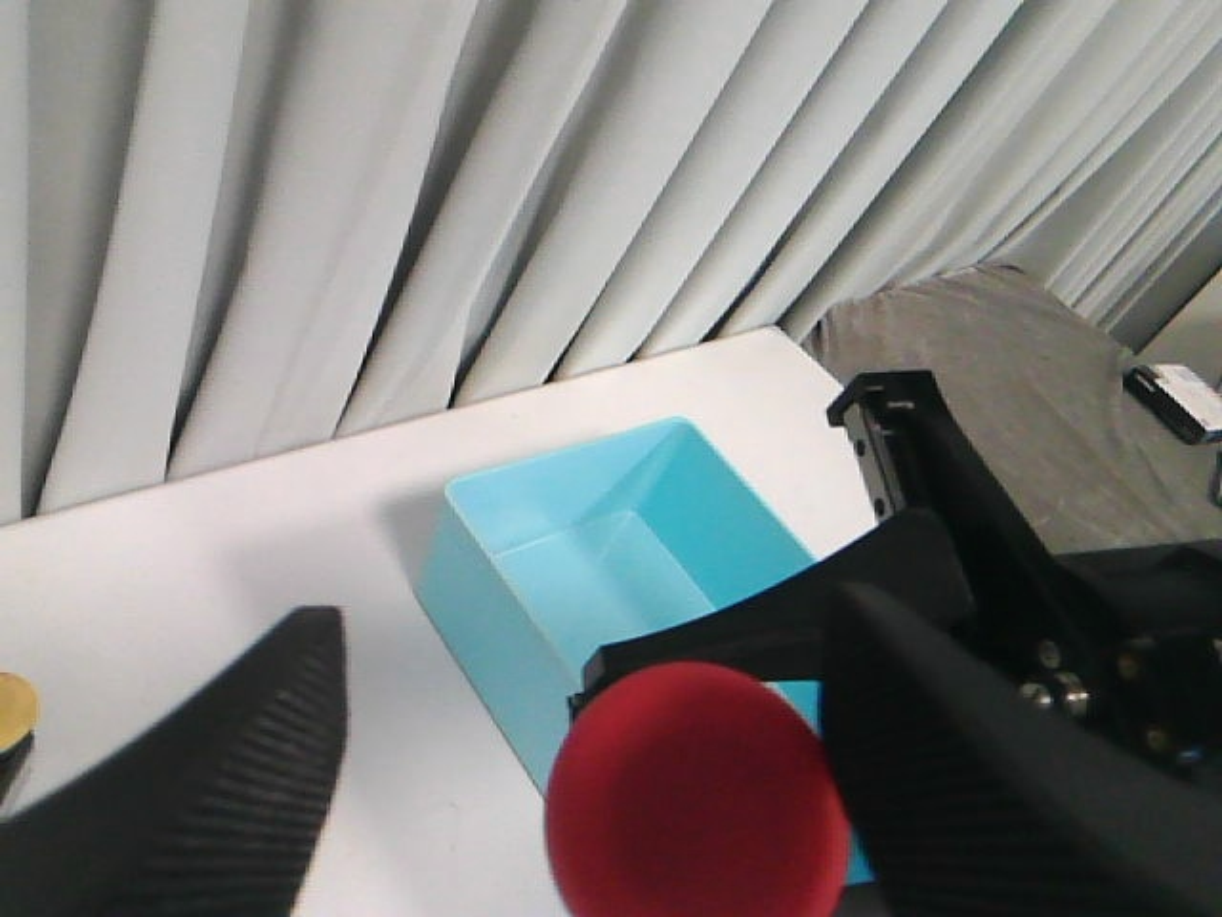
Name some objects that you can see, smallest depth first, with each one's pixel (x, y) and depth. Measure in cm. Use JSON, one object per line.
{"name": "yellow and black object", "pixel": [20, 707], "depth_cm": 41.6}
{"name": "white curtain", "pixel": [231, 232], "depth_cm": 50.5}
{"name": "light blue plastic box", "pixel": [535, 564], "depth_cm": 69.2}
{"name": "black electronic device", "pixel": [1182, 400], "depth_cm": 142.3}

